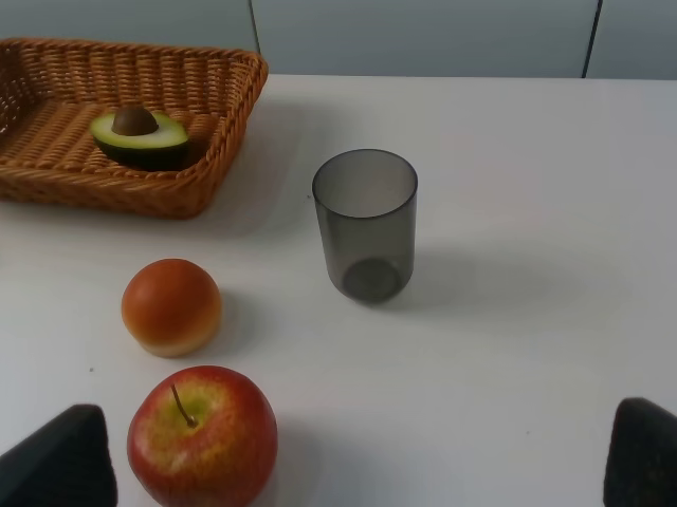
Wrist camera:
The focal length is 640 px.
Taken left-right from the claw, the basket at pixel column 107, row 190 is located 7.1 inches left.
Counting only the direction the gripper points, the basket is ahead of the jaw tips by 14.9 inches.
